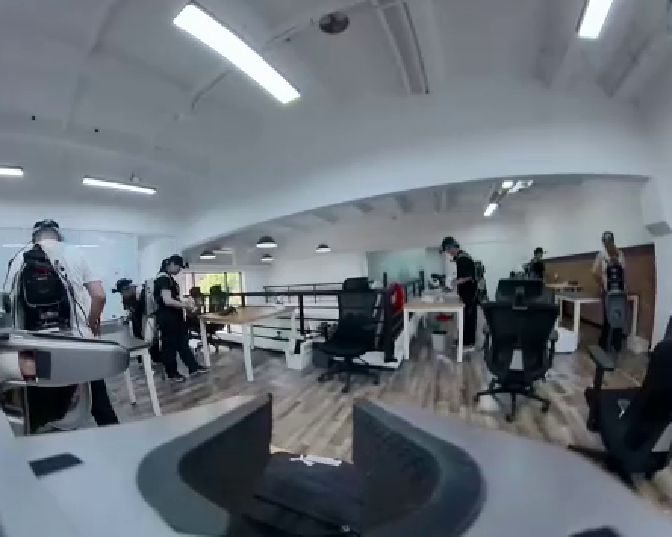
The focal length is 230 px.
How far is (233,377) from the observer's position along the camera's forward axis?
2.48 m

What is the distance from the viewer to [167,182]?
405.8 cm

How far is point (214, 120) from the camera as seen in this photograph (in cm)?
290.8

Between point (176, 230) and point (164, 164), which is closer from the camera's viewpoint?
point (164, 164)

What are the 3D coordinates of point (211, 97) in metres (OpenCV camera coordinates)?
(-1.640, -2.374, 2.456)

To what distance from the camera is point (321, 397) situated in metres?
2.05

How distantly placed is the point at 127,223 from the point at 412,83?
17.552 feet

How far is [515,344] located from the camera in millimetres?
1380

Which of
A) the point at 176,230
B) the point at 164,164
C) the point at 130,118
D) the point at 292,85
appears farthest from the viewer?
the point at 176,230

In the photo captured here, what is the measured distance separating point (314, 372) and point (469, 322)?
7.427 feet

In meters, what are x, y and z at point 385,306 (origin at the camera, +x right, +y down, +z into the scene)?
(0.613, 0.464, 2.770)

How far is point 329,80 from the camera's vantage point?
2.47 metres

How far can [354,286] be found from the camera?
8.863 ft

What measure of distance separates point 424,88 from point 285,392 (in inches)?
154.79

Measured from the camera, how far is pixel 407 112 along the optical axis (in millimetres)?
2589

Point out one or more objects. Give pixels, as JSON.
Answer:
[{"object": "backpack", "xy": [300, 501]}]

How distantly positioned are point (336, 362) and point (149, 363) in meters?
2.14

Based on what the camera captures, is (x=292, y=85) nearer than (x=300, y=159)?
Yes
